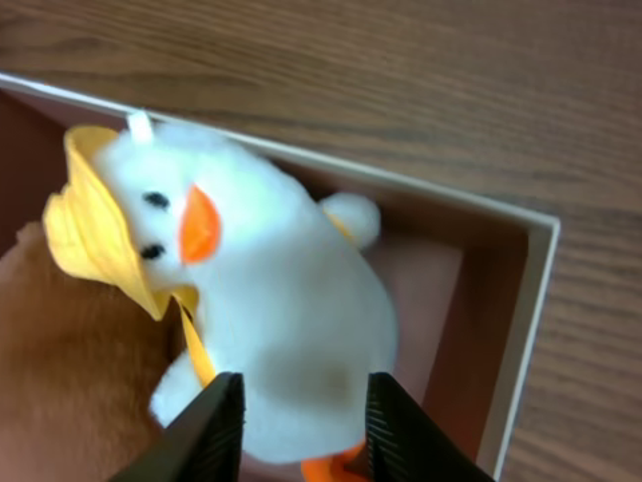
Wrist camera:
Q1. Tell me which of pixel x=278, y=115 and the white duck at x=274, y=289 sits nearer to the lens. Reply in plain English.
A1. The white duck at x=274, y=289.

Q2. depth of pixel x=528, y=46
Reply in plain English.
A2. Somewhere near 216 mm.

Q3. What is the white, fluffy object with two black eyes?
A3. A plush toy duck.

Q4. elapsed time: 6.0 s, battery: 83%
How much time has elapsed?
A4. 6.0 s

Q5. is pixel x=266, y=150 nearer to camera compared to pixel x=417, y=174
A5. yes

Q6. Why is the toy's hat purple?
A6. The toy's hat isn't purple; it is yellow.

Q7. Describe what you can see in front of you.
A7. A white plush duck with an orange beak and a yellow hat lies in an open box, next to something brown and fuzzy. The box rests on a brown surface with a wood-grain pattern. Two black gripper fingers reach in from the bottom of the view.

